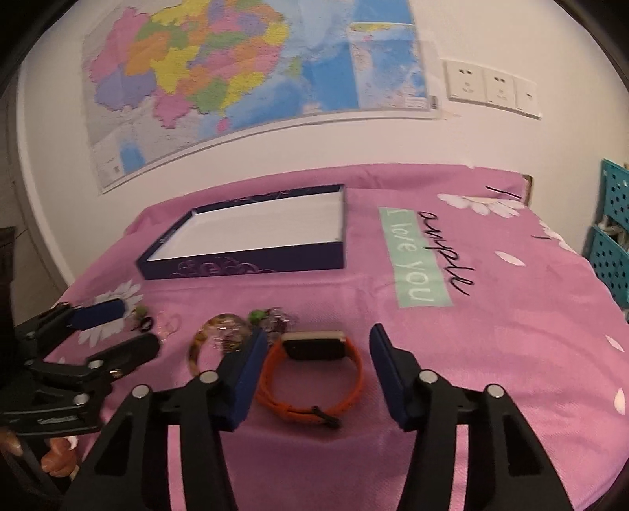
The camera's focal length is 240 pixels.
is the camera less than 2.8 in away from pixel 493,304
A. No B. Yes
A.
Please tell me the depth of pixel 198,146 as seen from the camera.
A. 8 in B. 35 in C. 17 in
C.
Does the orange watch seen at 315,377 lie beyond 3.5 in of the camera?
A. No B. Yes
B.
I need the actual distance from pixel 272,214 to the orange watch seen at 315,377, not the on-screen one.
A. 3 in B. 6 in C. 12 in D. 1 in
C.
